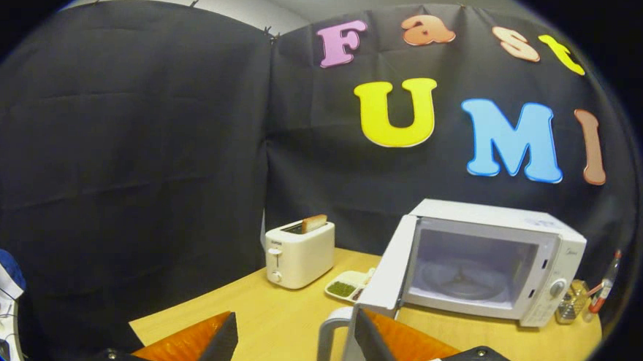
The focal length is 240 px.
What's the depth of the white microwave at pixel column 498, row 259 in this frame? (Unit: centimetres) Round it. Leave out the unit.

48

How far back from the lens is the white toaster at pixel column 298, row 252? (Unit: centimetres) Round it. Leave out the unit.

53

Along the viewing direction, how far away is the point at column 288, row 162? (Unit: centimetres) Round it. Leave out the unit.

103

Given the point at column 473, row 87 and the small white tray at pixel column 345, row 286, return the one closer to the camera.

small white tray at pixel column 345, row 286

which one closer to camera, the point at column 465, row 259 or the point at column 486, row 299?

point at column 486, row 299

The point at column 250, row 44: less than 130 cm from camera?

Yes

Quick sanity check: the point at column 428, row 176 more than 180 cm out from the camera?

No

